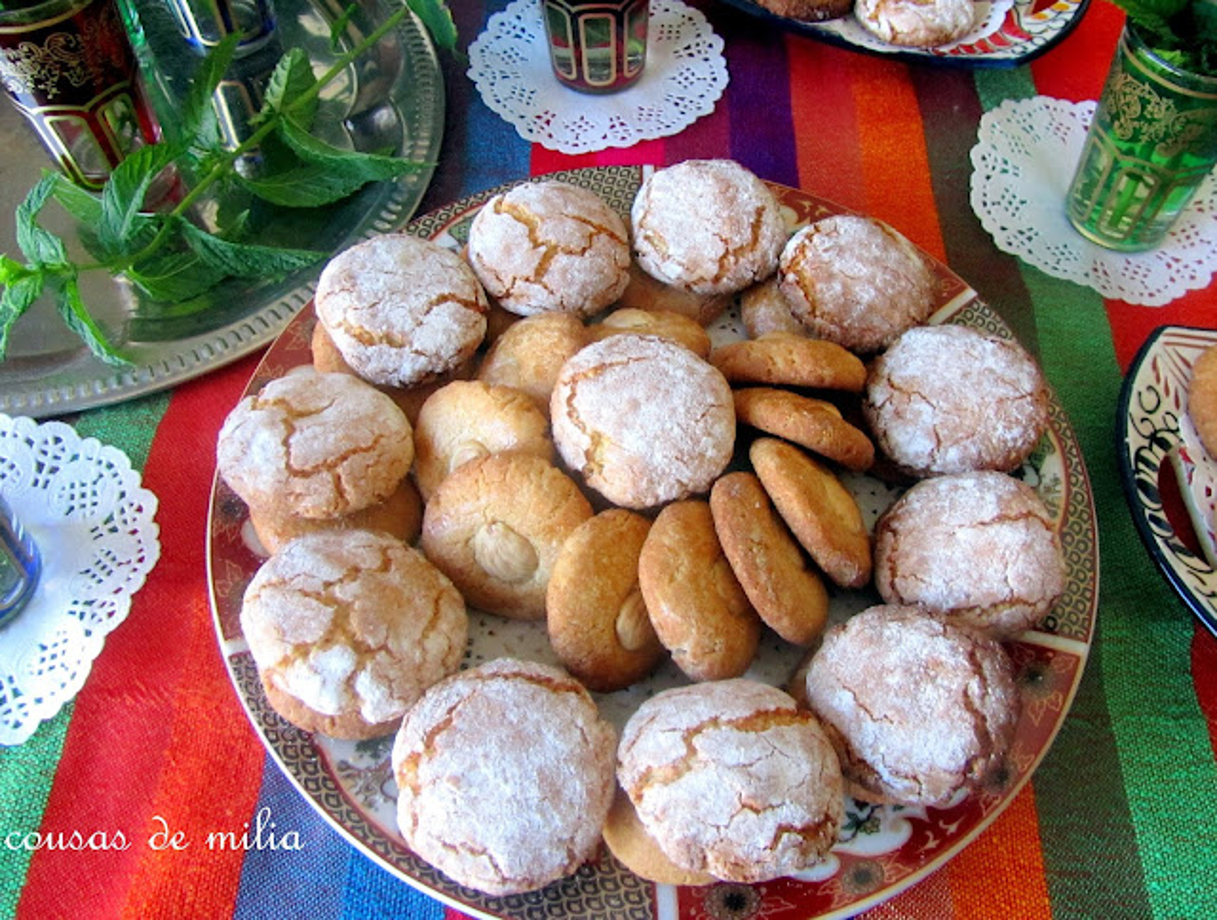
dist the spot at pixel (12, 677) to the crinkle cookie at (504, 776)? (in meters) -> approximately 0.183 m
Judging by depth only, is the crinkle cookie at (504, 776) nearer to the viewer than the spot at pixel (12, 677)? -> yes
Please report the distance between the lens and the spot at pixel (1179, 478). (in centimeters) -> approximately 42.3 cm
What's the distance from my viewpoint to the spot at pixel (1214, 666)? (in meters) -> approximately 0.410 m
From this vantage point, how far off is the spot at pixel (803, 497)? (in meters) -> approximately 0.368 m
